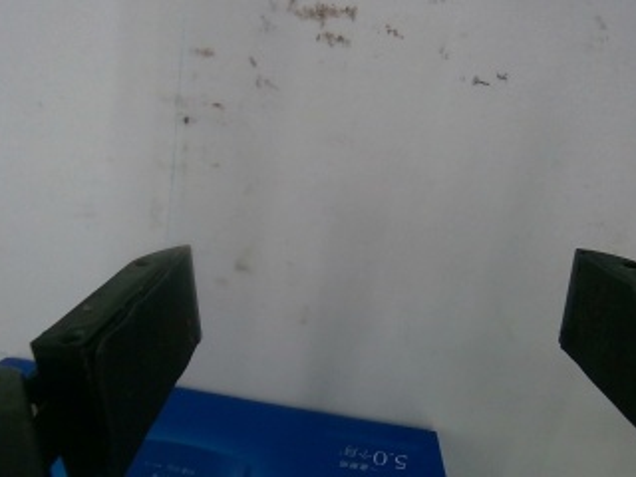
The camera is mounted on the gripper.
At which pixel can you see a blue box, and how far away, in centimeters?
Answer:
<313, 452>, 21.0 cm
